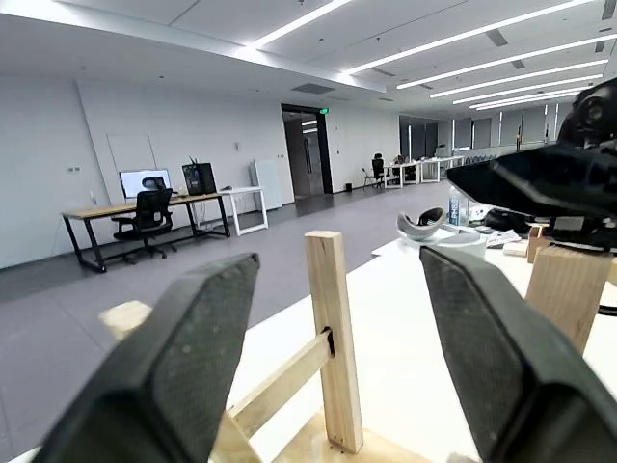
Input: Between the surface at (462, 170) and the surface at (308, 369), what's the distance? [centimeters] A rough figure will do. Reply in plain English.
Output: It comes to 17 centimetres.
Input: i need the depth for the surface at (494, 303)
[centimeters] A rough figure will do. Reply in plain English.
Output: About 6 centimetres.
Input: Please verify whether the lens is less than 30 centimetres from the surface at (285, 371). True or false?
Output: true
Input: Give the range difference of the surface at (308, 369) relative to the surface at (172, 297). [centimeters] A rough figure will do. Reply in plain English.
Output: It's 14 centimetres farther away.
